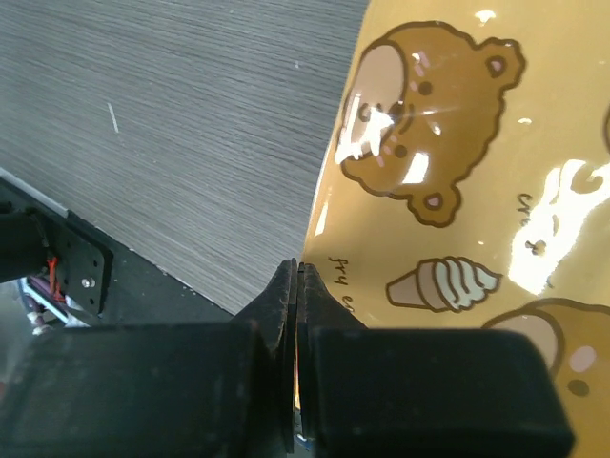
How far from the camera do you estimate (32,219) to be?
1.144ft

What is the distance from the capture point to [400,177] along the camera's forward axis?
132 millimetres

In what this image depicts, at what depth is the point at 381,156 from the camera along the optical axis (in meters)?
0.134

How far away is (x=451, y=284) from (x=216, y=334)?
0.380 feet

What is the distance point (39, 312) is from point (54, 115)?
0.721 ft

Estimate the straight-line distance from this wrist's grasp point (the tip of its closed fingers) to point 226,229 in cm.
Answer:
12.4

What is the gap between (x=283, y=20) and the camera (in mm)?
211

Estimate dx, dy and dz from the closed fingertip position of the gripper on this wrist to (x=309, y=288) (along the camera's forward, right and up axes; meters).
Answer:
(-0.038, 0.004, 0.000)

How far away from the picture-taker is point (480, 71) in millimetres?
116

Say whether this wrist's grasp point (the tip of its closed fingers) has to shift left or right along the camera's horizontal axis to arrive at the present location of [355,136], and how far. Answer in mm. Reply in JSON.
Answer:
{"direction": "right", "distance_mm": 21}

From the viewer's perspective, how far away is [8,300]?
437 mm

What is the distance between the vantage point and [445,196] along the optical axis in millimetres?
128

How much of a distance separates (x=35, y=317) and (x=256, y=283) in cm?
31.1

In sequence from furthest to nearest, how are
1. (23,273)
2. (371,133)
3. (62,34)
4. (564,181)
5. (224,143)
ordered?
1. (23,273)
2. (62,34)
3. (224,143)
4. (371,133)
5. (564,181)

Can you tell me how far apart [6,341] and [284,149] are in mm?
468

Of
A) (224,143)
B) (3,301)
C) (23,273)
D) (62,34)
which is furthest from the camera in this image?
(3,301)

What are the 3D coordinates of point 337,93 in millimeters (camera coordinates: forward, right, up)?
(204, 17, 74)

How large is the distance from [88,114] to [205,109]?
0.428 ft

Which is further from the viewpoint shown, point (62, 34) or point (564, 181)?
point (62, 34)

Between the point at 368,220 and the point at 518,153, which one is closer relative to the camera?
the point at 518,153

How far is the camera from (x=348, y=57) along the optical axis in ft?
0.650

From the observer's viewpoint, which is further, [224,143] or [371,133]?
[224,143]

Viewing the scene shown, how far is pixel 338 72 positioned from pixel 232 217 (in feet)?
0.380

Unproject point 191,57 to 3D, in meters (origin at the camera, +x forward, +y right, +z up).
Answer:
(0.248, -0.077, 0.114)

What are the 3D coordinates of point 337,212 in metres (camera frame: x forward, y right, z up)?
(0.145, 0.012, 0.006)

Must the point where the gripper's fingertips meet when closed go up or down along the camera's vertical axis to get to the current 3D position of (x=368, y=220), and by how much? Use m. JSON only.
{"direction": "up", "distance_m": 0.021}

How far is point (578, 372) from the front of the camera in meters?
0.121
